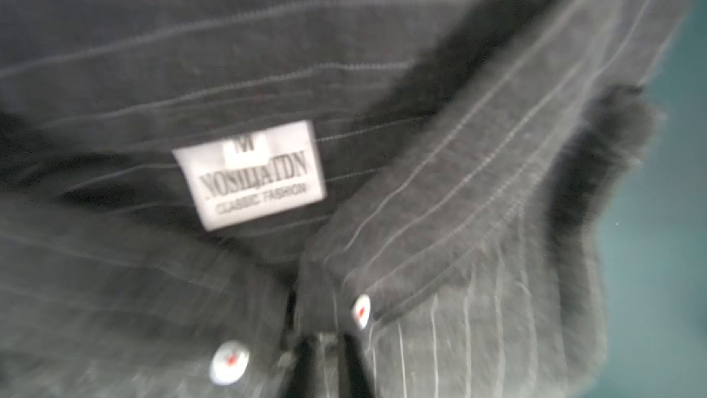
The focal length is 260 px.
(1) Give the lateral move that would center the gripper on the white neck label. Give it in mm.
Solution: 22 to the left
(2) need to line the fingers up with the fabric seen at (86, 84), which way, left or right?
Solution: left
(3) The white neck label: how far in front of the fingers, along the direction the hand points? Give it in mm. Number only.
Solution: 14
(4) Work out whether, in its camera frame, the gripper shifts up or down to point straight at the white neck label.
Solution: up
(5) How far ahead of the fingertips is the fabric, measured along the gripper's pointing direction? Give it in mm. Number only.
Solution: 8
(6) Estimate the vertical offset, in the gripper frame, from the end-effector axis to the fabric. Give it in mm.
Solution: 80 up
